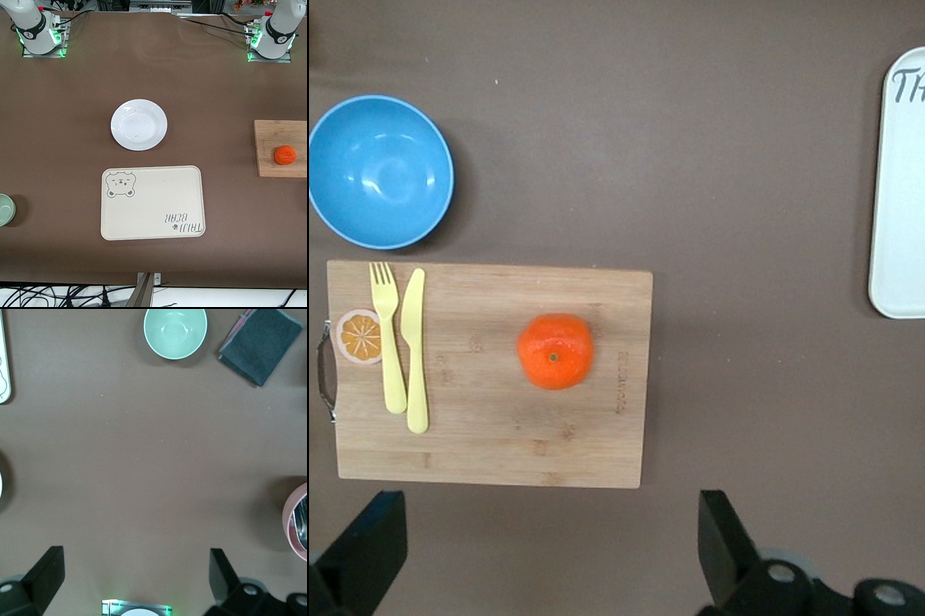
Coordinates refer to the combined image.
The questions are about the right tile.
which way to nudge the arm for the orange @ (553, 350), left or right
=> Left
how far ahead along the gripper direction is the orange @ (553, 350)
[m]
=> 0.291 m
